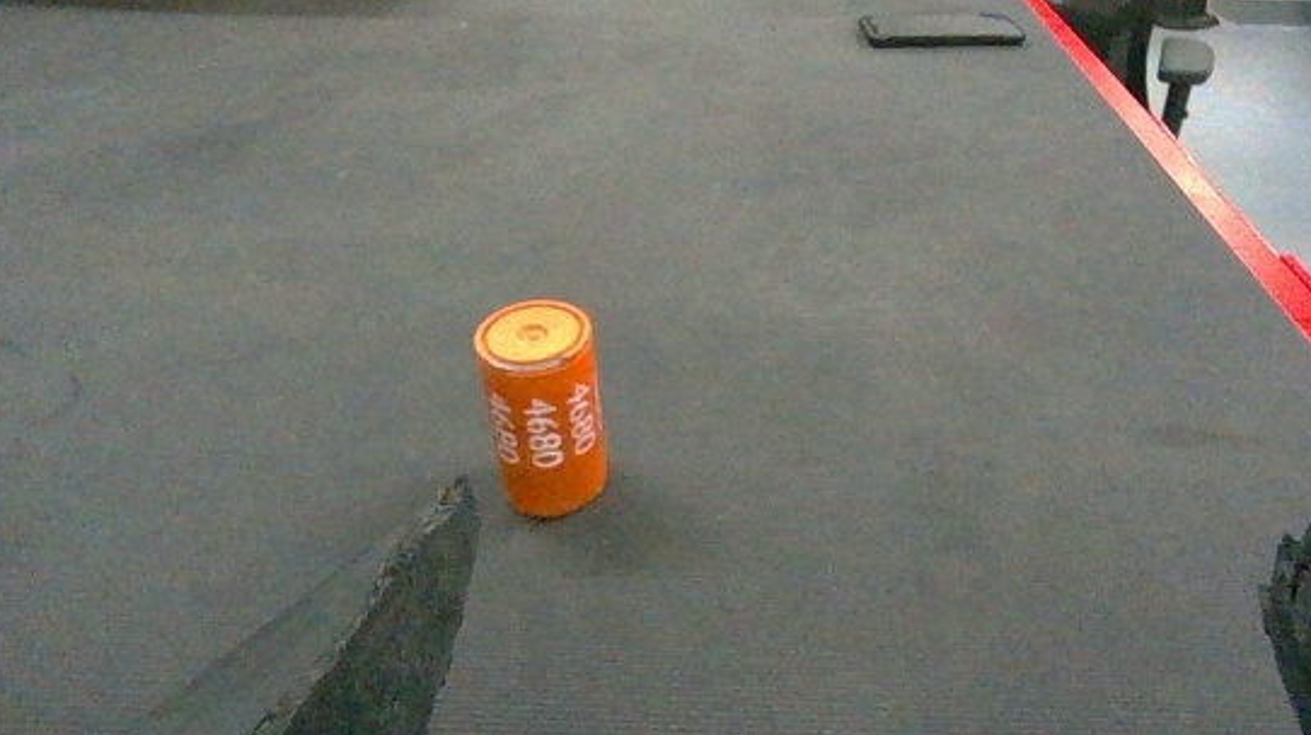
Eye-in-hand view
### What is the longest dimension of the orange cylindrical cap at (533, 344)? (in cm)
9.0 cm

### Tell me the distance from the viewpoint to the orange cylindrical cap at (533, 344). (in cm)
37.4 cm

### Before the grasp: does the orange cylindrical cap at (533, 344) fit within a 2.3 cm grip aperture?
no

